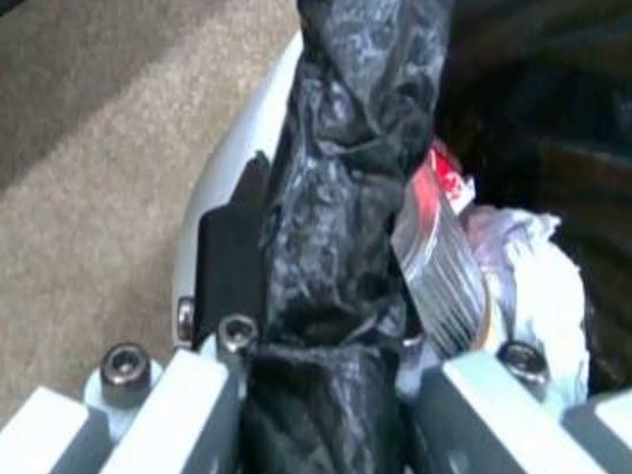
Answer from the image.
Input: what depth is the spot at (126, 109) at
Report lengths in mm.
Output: 483mm, roughly.
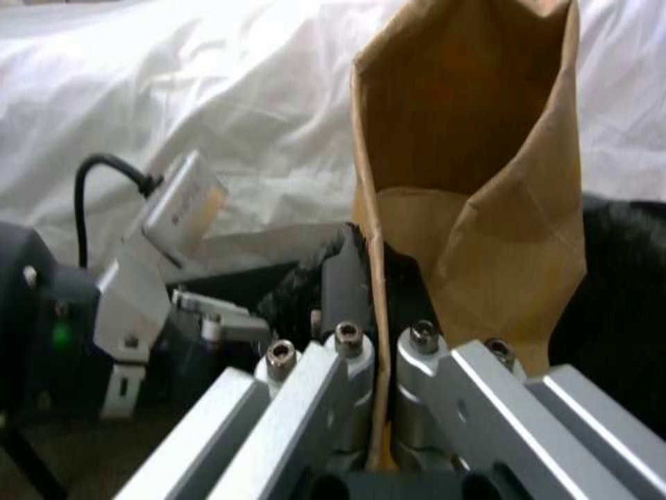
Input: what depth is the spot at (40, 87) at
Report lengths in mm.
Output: 333mm, roughly.
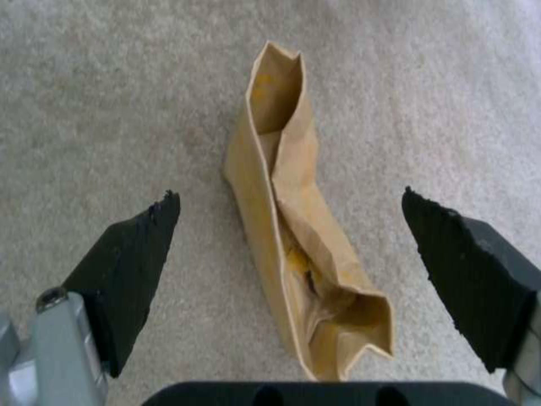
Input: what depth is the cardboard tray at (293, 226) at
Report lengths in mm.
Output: 220mm, roughly.
